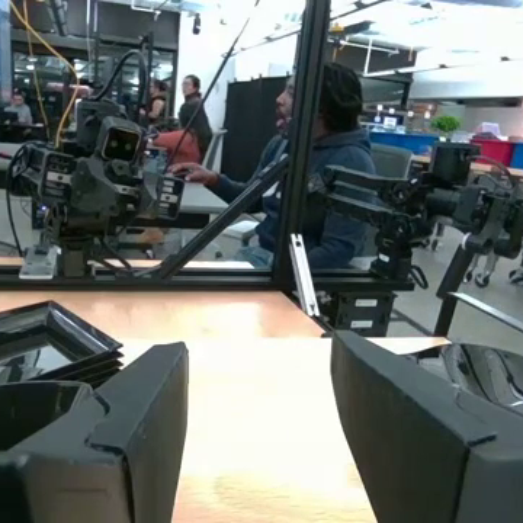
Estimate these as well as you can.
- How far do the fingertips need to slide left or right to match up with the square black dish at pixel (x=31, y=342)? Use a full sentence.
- The off-center distance of the square black dish at pixel (x=31, y=342) from the gripper centerline is 9.5 cm to the left.
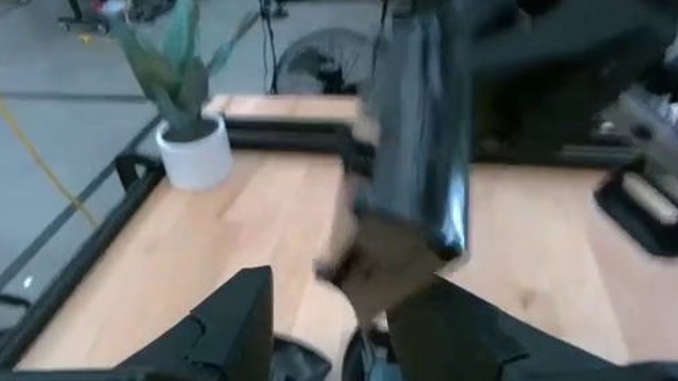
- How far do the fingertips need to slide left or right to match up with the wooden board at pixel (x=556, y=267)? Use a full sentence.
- The off-center distance of the wooden board at pixel (x=556, y=267) from the gripper centerline is 26.6 cm to the right.
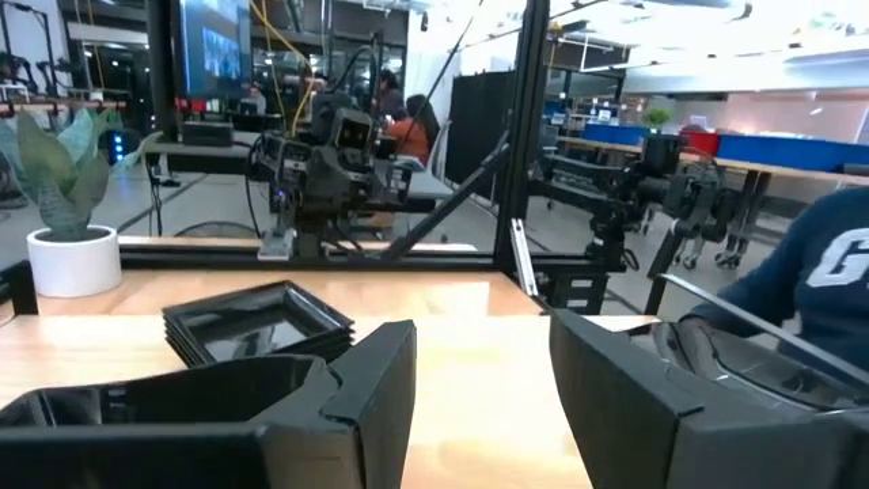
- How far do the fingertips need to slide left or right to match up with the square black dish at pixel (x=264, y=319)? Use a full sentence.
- The off-center distance of the square black dish at pixel (x=264, y=319) from the gripper centerline is 9.7 cm to the left.
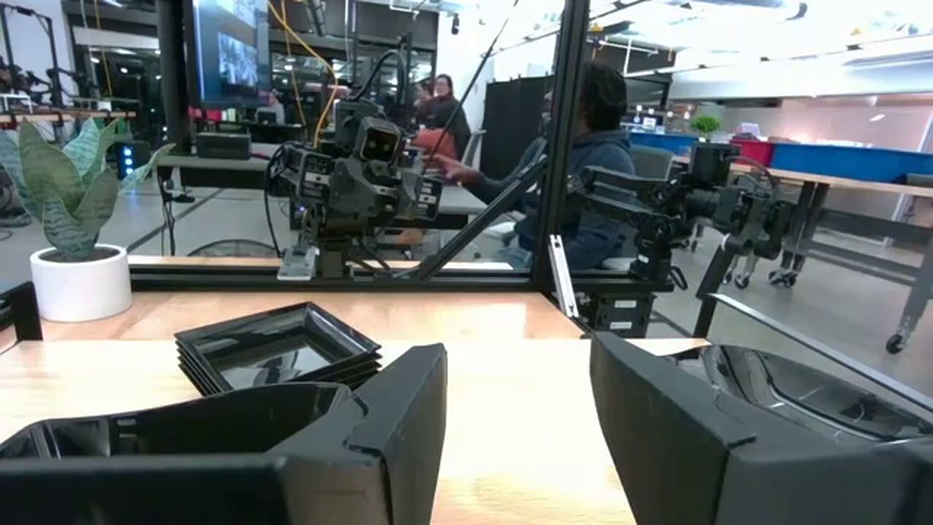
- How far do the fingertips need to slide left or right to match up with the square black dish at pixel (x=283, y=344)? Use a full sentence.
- The off-center distance of the square black dish at pixel (x=283, y=344) from the gripper centerline is 9.7 cm to the left.
